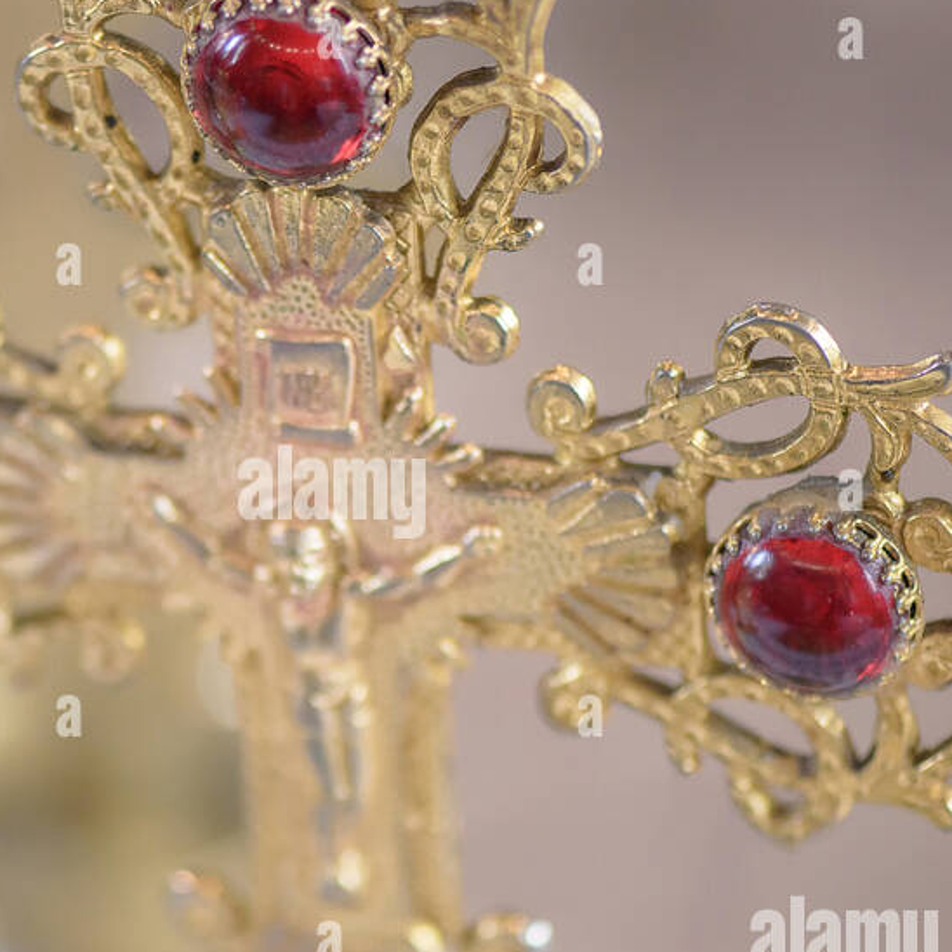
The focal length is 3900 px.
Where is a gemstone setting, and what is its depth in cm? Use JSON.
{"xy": [287, 80], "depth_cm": 20.8}
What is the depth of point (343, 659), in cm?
23.1
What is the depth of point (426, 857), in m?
0.238
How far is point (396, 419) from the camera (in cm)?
22.4
